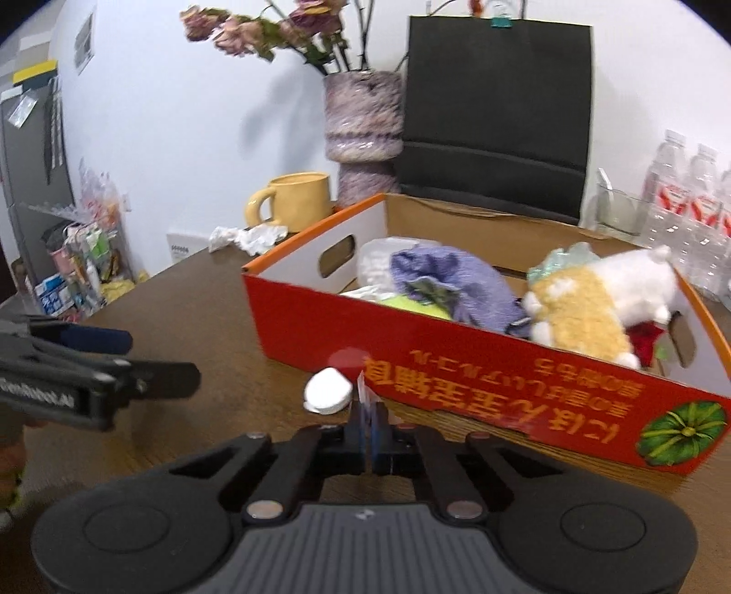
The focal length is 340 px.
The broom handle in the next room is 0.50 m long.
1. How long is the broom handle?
The broom handle is 0.50 m long.
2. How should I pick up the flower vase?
Grip it firmly around its body and keep it upright, taking care not to knock the flowers.
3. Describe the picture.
A robot gripper faces a brown table holding a red cardboard box of soft items, with a mug, a vase of flowers, a black bag and plastic bottles behind it.
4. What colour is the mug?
The mug is yellow.
5. Work out how far the spot at (157,256) is from the spot @ (328,390). Use a full sentence.
A straight line from the spot at (157,256) to the spot @ (328,390) would be 1367 millimetres long.
